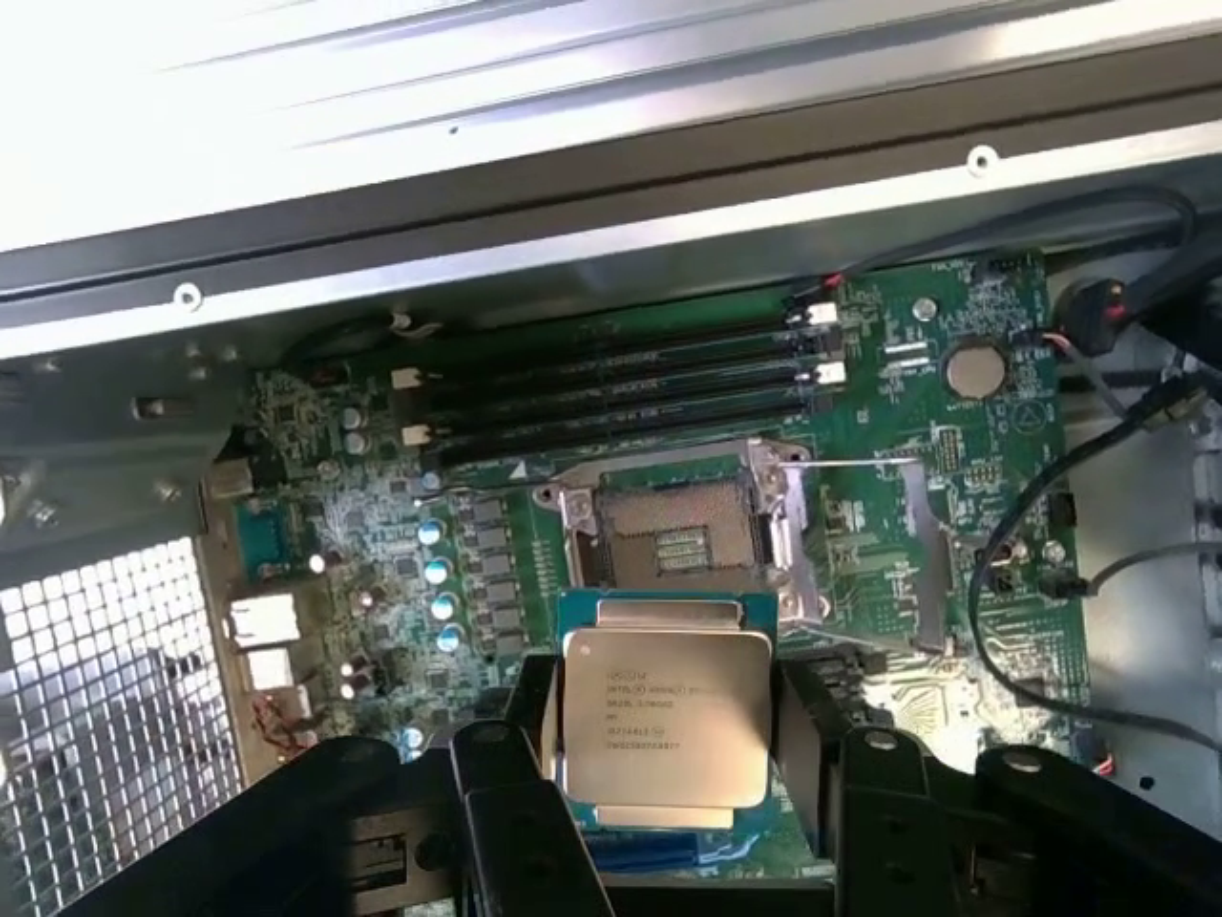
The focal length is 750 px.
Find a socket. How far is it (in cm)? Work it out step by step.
Location: (684, 530)
Edge pixels: (568, 538), (802, 525)
Span in pixels = √((802 - 568)² + (538 - 525)²) = 234 px
Physical span ≈ 8.7 cm
Depth = focal length · physical span / span in pixels = 750 · 8.7 / 234 = 27.9 cm
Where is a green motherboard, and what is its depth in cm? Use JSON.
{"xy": [898, 342], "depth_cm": 27.6}
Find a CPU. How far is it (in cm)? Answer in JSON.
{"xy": [665, 736], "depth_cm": 13.9}
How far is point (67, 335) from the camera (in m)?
0.137
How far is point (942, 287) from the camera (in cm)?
27.4
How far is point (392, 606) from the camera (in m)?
0.297
